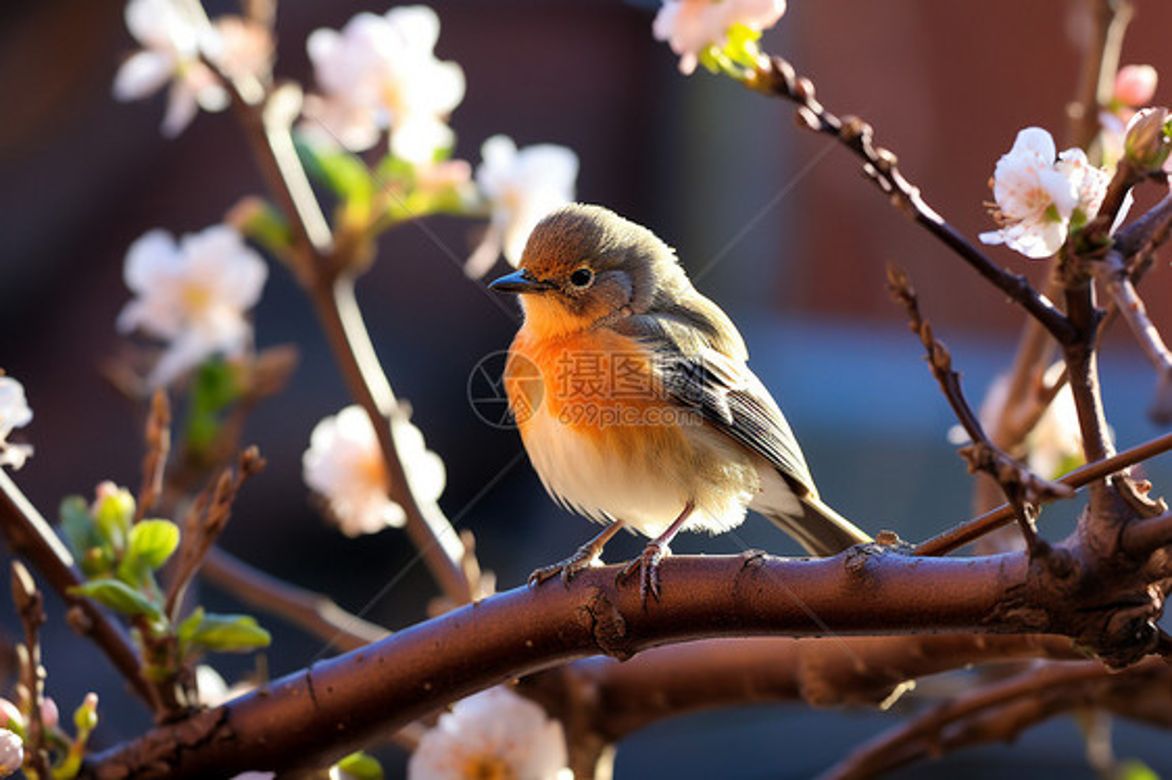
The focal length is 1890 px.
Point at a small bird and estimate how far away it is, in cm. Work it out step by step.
Location: (645, 397)
Edge pixels: (532, 234), (812, 551)
Size in the image = sqrt((812 - 532)^2 + (551 - 234)^2) = 423 px
Real size ≈ 11.5 cm
Depth = focal length * real size / size in the image = 1890 * 11.5 / 423 = 51.4 cm
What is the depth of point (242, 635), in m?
0.42
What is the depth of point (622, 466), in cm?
50.1
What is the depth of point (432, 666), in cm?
40.3
